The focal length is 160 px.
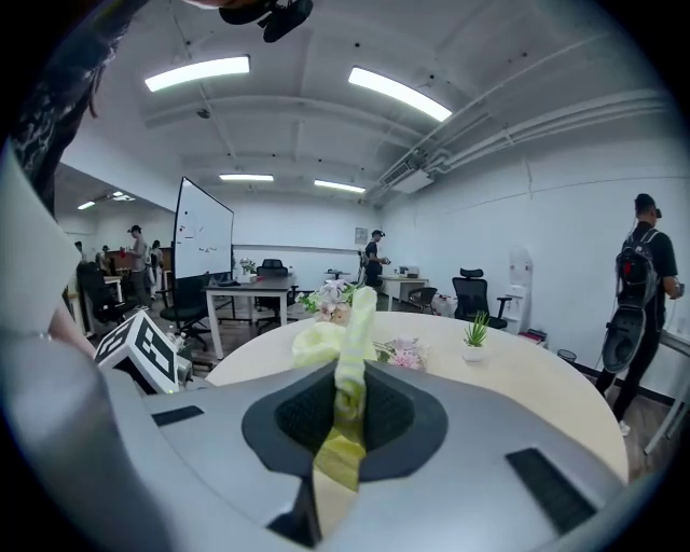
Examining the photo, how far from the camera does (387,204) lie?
526.1 cm

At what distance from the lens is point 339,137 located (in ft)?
8.981

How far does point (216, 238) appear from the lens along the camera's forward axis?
1.765 meters

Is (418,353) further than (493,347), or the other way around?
(493,347)

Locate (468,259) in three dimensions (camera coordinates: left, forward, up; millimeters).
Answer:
(-2168, 2537, 355)

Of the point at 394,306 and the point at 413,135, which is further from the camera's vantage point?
the point at 394,306

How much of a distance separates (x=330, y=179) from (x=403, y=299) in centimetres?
374.7

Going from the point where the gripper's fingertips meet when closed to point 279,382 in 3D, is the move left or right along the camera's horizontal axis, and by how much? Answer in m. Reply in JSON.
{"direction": "left", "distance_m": 0.025}

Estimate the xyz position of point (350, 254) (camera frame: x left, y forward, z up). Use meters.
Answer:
(-0.095, 5.387, 0.800)

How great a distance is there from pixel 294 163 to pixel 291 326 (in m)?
4.438

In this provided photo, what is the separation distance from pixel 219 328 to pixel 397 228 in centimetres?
494.3

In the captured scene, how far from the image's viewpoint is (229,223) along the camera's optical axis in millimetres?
2096

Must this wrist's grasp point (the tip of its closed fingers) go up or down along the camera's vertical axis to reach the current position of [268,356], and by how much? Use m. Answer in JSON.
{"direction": "down", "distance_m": 0.163}

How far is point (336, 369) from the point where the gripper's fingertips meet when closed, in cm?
1.8

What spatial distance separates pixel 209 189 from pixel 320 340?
6107 mm

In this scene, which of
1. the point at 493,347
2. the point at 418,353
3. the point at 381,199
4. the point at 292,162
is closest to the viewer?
the point at 418,353

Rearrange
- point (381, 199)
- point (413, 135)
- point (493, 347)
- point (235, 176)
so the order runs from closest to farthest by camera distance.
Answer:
point (493, 347) → point (413, 135) → point (235, 176) → point (381, 199)

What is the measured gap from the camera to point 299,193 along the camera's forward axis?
461.8cm

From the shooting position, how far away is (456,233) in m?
2.772

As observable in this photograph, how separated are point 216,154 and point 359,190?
380.2 centimetres

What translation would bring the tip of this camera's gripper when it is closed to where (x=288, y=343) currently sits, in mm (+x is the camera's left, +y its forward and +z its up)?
(185, 380, -155)

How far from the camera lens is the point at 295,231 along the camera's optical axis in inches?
185.44

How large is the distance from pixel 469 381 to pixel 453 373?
45mm

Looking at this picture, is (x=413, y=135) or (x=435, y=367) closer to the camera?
(x=435, y=367)

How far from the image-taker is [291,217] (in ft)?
15.171

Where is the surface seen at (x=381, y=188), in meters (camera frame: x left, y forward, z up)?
(-0.946, 4.267, 2.606)

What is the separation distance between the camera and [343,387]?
3.28 inches
